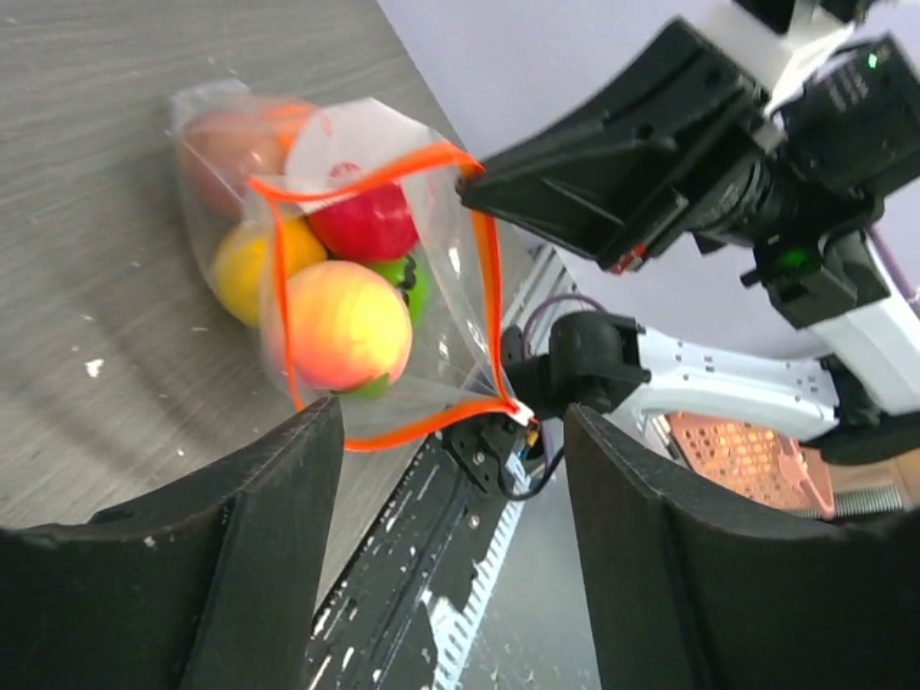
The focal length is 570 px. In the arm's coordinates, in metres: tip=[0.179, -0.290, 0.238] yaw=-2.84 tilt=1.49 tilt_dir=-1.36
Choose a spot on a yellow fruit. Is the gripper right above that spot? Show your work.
Yellow fruit: at (237, 276)
Spot straight below the gripper: (114, 540)
Error right in the image ≈ 0.004 m
Error up in the image ≈ 0.140 m
Image right, in the arm's axes = (cos(yaw), sin(yaw)) = (cos(-2.84), sin(-2.84)) = (-0.955, -0.297)
Image up, in the arm's axes = (-sin(yaw), cos(yaw)) = (0.297, -0.955)
Move = error right * image right + error up * image up = 0.004 * (-0.955, -0.297) + 0.140 * (0.297, -0.955) = (0.038, -0.135) m
Target = tip + move = (0.179, -0.290) + (0.038, -0.135) = (0.217, -0.425) m
Length of the move = sqrt(0.038^2 + (-0.135)^2) = 0.140 m
Lined up (within 0.02 m)? 0.140 >= 0.02, so no
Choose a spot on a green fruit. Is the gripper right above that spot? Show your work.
Green fruit: at (407, 276)
Spot straight below the gripper: (114, 540)
Error right in the image ≈ 0.099 m
Error up in the image ≈ 0.179 m
Image right, in the arm's axes = (cos(yaw), sin(yaw)) = (cos(-2.84), sin(-2.84)) = (-0.955, -0.297)
Image up, in the arm's axes = (-sin(yaw), cos(yaw)) = (0.297, -0.955)
Move = error right * image right + error up * image up = 0.099 * (-0.955, -0.297) + 0.179 * (0.297, -0.955) = (-0.041, -0.200) m
Target = tip + move = (0.179, -0.290) + (-0.041, -0.200) = (0.138, -0.490) m
Length of the move = sqrt((-0.041)^2 + (-0.200)^2) = 0.204 m
Lined up (within 0.02 m)? 0.204 >= 0.02, so no
